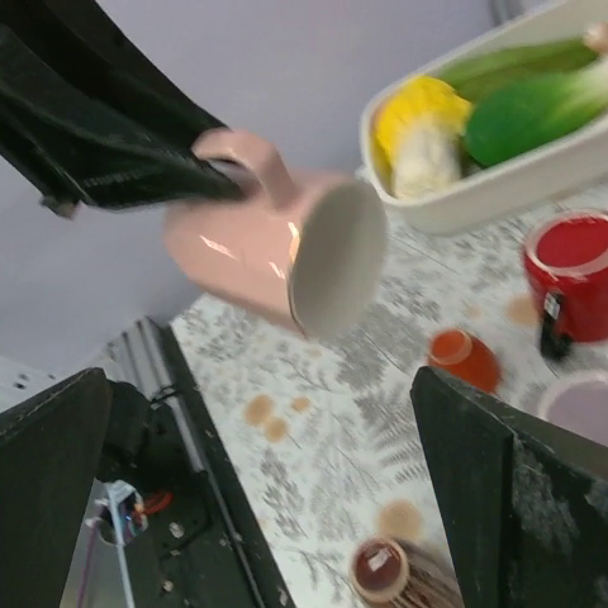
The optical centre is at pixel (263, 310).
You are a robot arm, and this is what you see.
What would the camera-frame (x right, y down, z forward) coordinates of the red cup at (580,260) be, in millimeters, if you shifted the origin to the gripper's fingertips? Answer: (251, -58, 280)
With axes x right, y down, z forward, give the vector in millimeters that goes from the camera to the pale pink mug. Answer: (7, -26, 247)
